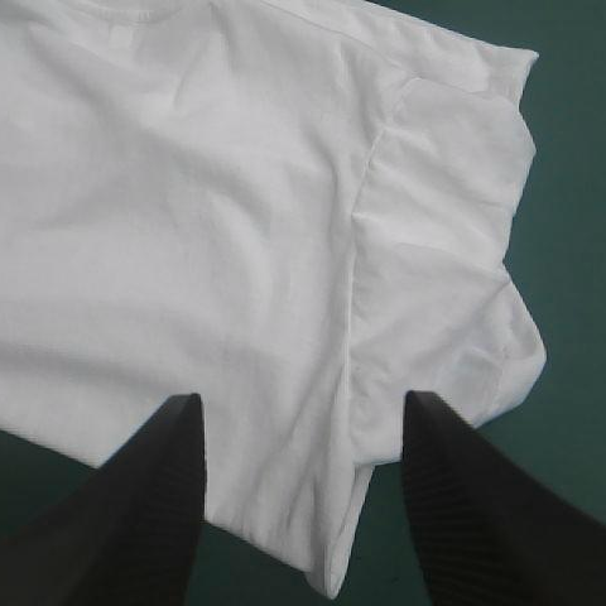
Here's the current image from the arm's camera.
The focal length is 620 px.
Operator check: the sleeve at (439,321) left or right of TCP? Right
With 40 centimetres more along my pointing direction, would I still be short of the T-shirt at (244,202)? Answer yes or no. No
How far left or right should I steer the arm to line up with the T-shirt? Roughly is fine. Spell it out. Left by three centimetres
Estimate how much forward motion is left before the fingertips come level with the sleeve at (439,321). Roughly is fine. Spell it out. Eighteen centimetres
